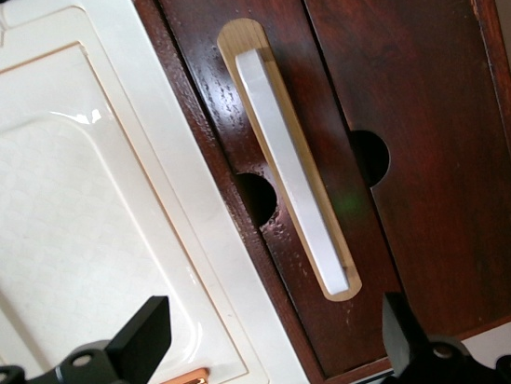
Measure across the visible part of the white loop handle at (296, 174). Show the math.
Real span: about 20.7 cm
Opposite edges: (233, 20), (348, 299)
Apparent span = sqrt((348 - 233)^2 + (299 - 20)^2) = 302 px
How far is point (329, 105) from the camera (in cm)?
23.5
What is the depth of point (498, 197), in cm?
25.8
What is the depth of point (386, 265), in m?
0.269
